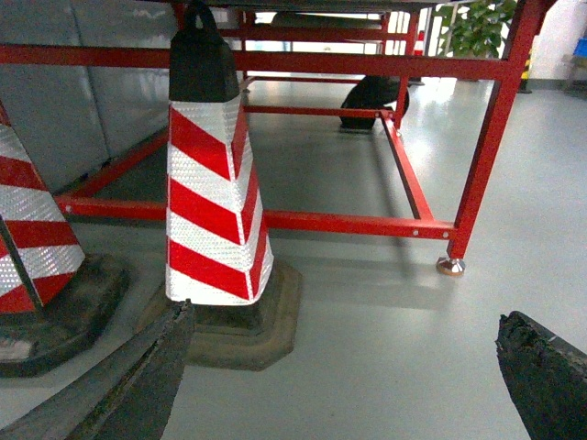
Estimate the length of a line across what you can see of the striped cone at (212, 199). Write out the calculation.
True size ≈ 19.9 cm
Edges: (168, 199), (261, 200)
Size in pixels = √((261 − 168)² + (200 − 199)²) = 93 px
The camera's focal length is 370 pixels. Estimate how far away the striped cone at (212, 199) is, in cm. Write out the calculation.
Distance from the camera = focal length × true size ÷ size in pixels = 370 × 19.9 ÷ 93 = 79.2 cm
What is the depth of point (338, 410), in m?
0.682
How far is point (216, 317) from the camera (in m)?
0.807
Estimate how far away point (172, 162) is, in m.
0.665
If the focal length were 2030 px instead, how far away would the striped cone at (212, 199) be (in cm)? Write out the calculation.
Distance from the camera = focal length × true size ÷ size in pixels = 2030 × 19.9 ÷ 93 = 434.4 cm
